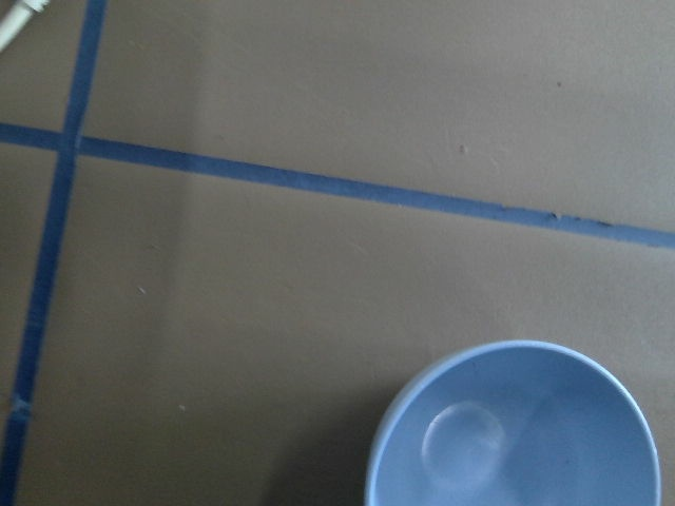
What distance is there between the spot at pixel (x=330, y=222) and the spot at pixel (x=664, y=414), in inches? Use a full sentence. The distance of the spot at pixel (x=330, y=222) from the spot at pixel (x=664, y=414) is about 8.8 in.
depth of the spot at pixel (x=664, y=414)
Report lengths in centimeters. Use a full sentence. The z-distance from the camera to the spot at pixel (x=664, y=414) is 28.3 cm.
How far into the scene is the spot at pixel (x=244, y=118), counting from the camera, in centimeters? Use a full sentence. Looking through the camera, the spot at pixel (x=244, y=118) is about 26.0 cm away.
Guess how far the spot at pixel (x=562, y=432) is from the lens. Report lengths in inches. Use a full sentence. From the lens, the spot at pixel (x=562, y=432) is about 10.2 in away.
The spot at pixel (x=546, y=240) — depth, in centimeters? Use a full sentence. The estimated depth of the spot at pixel (x=546, y=240) from the camera is 27.9 cm.
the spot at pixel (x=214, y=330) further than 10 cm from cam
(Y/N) Y.
